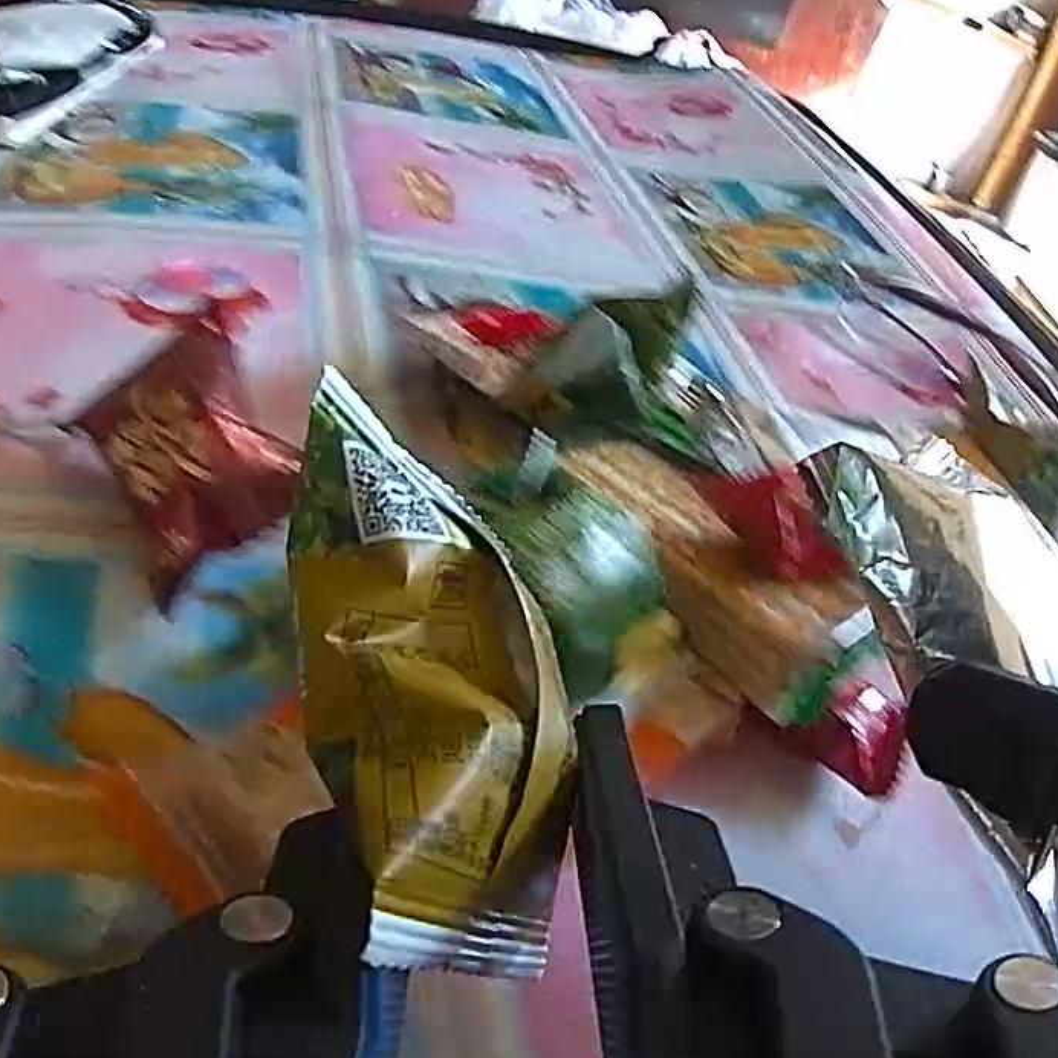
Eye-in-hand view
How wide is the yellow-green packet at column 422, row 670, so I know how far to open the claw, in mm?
30 mm

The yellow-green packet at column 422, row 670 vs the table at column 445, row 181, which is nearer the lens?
It's the yellow-green packet.

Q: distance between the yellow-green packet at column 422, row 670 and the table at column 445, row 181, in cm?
~34 cm

